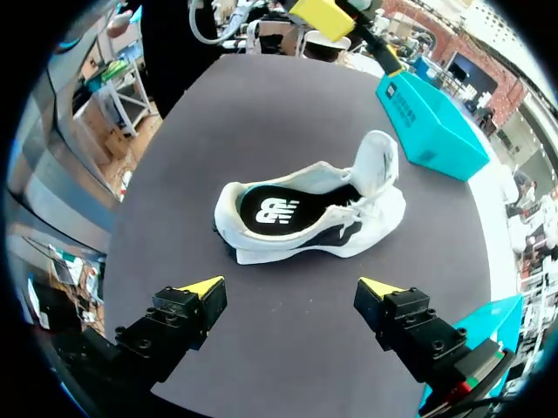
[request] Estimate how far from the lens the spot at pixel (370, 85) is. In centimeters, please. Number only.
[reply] 55.3
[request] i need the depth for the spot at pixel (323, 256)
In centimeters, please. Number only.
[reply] 26.7
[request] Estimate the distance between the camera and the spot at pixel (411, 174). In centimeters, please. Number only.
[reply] 36.5
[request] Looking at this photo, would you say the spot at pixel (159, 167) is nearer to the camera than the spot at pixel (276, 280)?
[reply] nope
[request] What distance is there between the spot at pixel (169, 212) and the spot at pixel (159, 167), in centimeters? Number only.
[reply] 11.7
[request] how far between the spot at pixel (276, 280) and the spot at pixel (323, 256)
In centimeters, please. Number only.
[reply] 7.7
